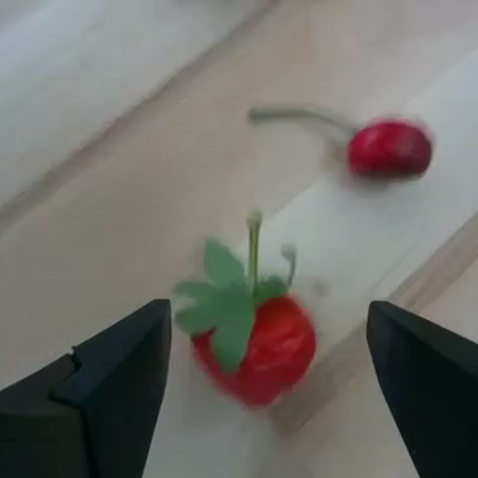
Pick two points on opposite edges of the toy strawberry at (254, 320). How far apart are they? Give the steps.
Actual size ≈ 4.6 cm
Edge pixels: (207, 240), (293, 384)
Size in pixels = √((293 − 207)² + (384 − 240)²) = 168 px
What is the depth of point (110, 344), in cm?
7.9
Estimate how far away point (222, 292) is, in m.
0.111
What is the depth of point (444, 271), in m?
0.146
